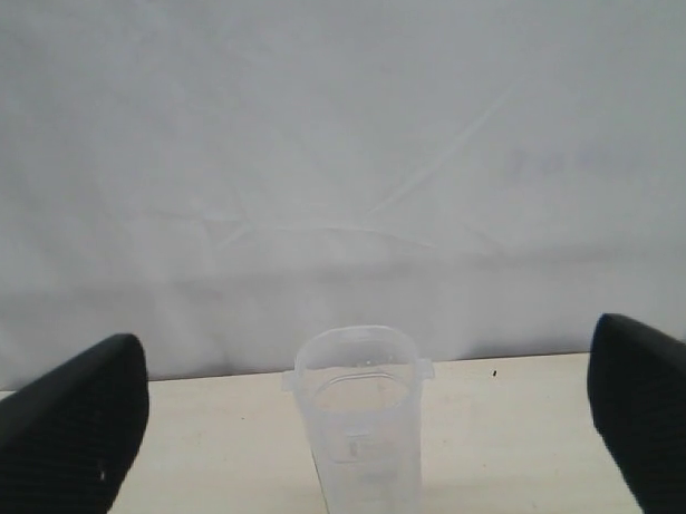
### Give me the depth of the surface at (x=513, y=442). Give it in centimetres. Tell me briefly.
It's roughly 49.1 cm from the lens.

### how far is it the surface at (x=261, y=331) to the surface at (x=596, y=154)
Give it in centimetres. Tell me briefly.
That's roughly 36.3 cm.

### Please give distance of the surface at (x=386, y=343) from the surface at (x=453, y=203). Give it in centimetres. Tell me briefly.
The distance is about 17.8 cm.

### If I'm looking through this camera, how far away is the surface at (x=463, y=142) (centimetres)? Tell me briefly.
Looks like 46.3 cm.

